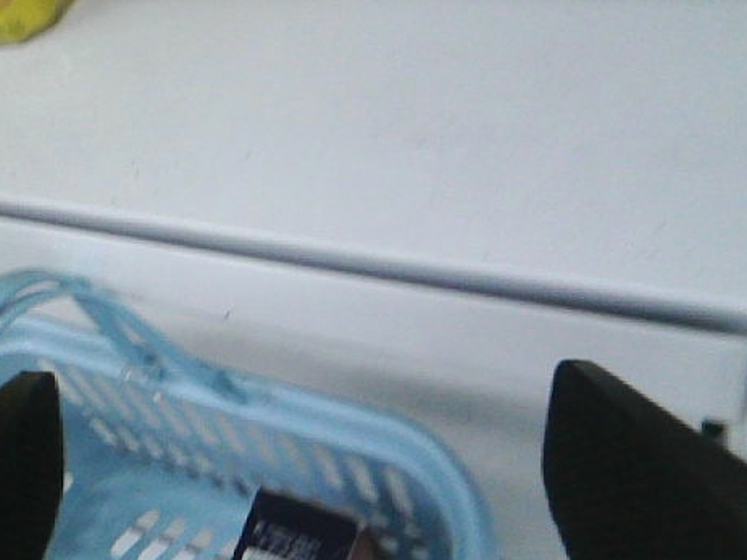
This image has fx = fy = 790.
**The basket seen at [176, 436]: still ahead of the fingertips after they advance 0.1 m in the direction they face?**
yes

**Left or right: where is the basket seen at [176, 436] relative to the jaws?**
left

**how far up or down should you move the gripper, in its own frame, to line up on the basket seen at [176, 436] (metres)? Roughly is fine.**
0.18 down

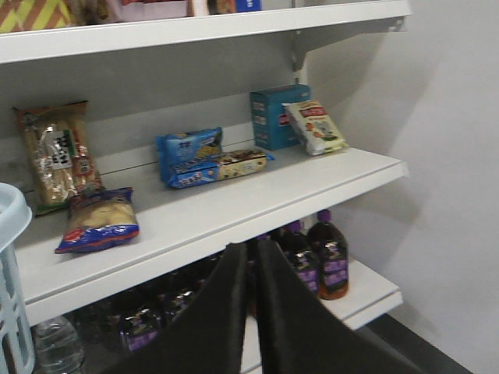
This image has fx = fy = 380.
**The basket seen at [11, 336]: still ahead of the fingertips after they advance 0.3 m in the direction they face?**
no

**Left or right: where is the basket seen at [11, 336] relative to the jaws?**
left

**how far up or down should you move the gripper, in its own frame, to line up on the basket seen at [11, 336] (metres)? Roughly is fine.**
0.15 down

